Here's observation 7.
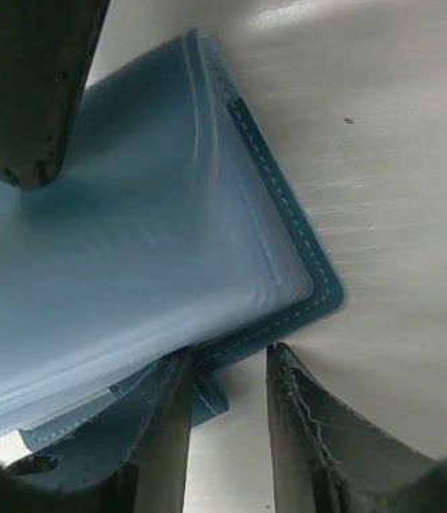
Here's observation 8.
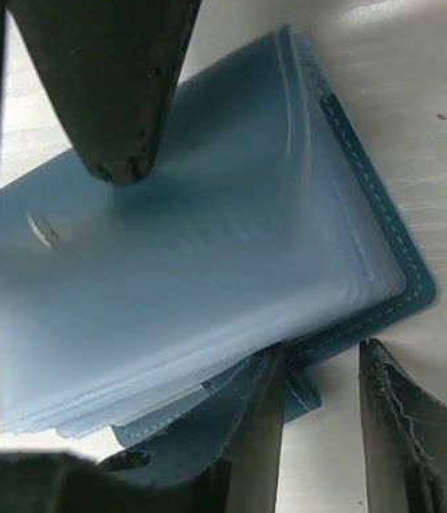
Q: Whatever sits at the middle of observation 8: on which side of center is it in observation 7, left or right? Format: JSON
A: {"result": "left"}
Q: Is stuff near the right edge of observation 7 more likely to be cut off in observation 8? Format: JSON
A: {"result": "yes"}
